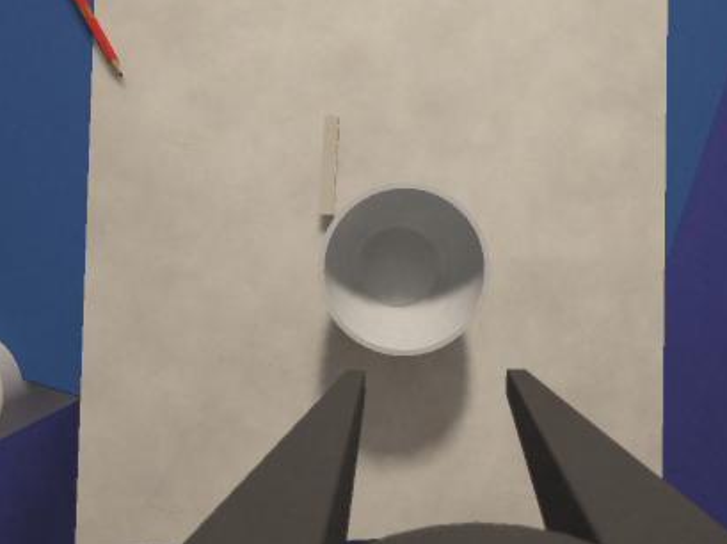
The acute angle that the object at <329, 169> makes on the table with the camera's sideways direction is 87 degrees.
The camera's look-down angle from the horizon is 88 degrees.
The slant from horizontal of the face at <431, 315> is 59 degrees.
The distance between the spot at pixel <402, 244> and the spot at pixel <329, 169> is 77 millimetres.
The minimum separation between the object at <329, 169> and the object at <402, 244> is 21 millimetres.
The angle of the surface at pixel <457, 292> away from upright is 27 degrees.
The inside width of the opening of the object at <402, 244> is 105 millimetres.
